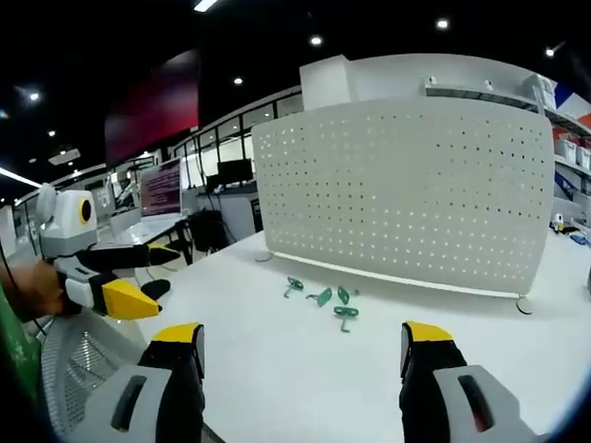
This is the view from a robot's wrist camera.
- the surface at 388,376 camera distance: 18.8 cm.
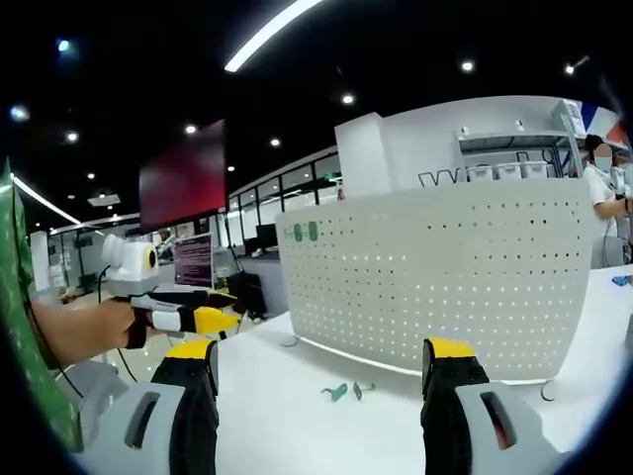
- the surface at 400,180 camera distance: 262.4 cm.
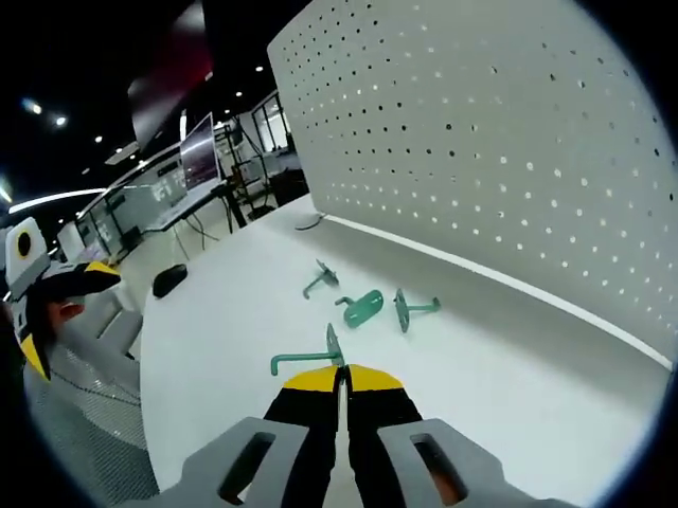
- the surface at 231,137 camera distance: 243.4 cm.
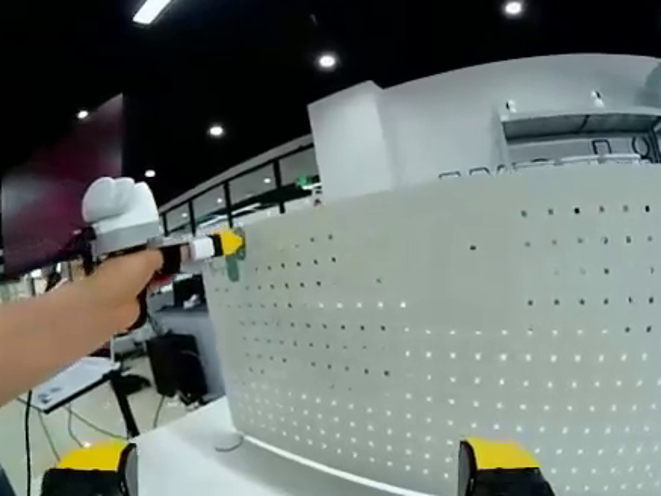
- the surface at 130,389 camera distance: 256.7 cm.
